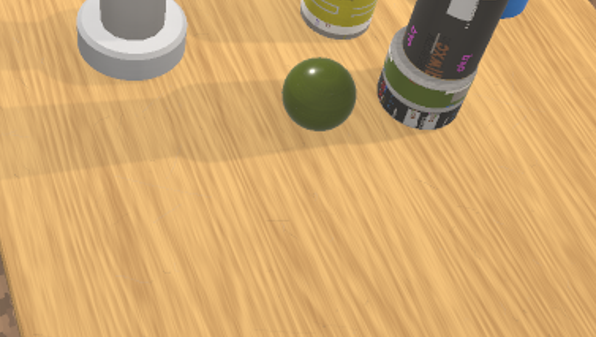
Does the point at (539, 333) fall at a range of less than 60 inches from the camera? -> yes
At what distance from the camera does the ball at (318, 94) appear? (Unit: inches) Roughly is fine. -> 29 inches
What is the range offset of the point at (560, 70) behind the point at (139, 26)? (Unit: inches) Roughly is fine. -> 5 inches
